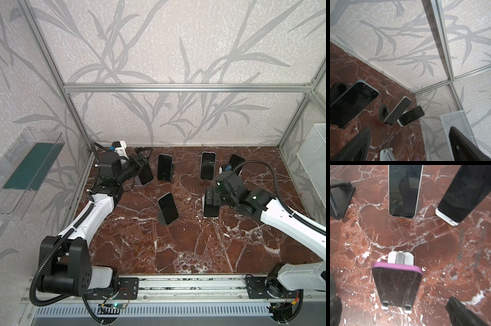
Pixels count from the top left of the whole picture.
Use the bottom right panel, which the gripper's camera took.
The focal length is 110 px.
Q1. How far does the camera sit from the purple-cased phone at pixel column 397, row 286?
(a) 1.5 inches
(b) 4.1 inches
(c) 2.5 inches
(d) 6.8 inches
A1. (d)

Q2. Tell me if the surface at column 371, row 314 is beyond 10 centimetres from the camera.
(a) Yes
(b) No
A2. (a)

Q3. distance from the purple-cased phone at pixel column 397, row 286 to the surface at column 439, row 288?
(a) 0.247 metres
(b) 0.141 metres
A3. (b)

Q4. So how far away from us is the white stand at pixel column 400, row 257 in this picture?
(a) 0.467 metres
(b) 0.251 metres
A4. (b)

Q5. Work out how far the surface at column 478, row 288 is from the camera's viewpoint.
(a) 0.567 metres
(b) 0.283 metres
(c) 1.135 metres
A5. (b)

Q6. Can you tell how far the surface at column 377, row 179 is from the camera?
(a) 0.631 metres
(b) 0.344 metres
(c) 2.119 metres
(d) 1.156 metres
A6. (b)

